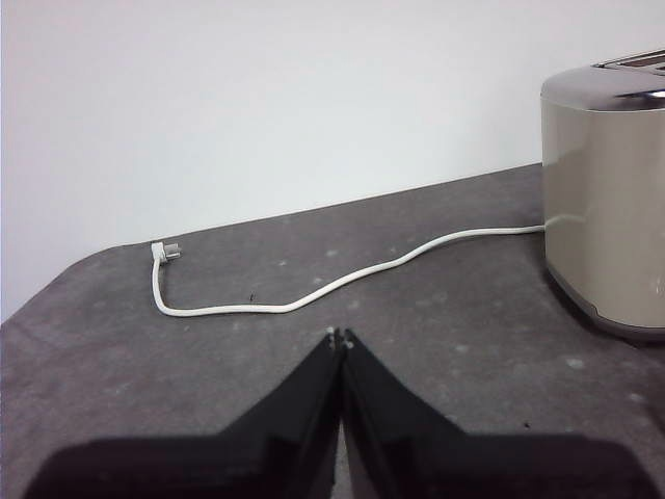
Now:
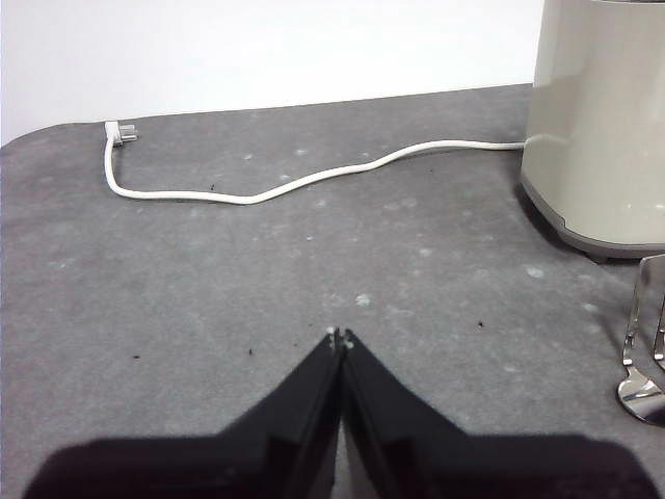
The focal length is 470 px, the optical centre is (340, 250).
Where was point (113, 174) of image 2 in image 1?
[161, 293]
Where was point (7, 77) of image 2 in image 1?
[63, 211]
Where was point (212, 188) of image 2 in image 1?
[251, 299]
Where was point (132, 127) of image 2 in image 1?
[176, 245]
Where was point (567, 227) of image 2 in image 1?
[599, 313]
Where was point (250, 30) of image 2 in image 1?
[277, 147]
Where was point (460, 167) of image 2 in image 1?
[486, 255]
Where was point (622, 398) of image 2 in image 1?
out of view
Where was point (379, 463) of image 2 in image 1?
on the gripper
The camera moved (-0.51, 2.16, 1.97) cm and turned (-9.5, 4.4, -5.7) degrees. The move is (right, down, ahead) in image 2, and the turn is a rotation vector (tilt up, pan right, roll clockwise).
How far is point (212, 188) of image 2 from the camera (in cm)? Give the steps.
In image 1: (251, 299)
Lens distortion: small
With the camera's turn undone = (251, 299) rotated by (9.5, -4.4, 5.7) degrees = (213, 210)
Shift in y = 210 - 188 = 22 px
Pixels from centre = 210 - 250 = -40 px
Depth = (focal length * move down - pixels from centre * move ahead) / shift = (470 * 2.16 - (-40) * 1.97) / 22 = (1015.2 - (-78.8)) / 22 = 1094 / 22 = 49.7 cm
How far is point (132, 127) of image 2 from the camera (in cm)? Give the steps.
In image 1: (176, 245)
Lens distortion: small
With the camera's turn undone = (176, 245) rotated by (9.5, -4.4, 5.7) degrees = (136, 146)
Shift in y = 146 - 127 = 19 px
Pixels from centre = 146 - 250 = -104 px
Depth = (focal length * move down - pixels from centre * move ahead) / shift = (470 * 2.16 - (-104) * 1.97) / 19 = (1015.2 - (-204.88)) / 19 = 1220.08 / 19 = 64.2 cm
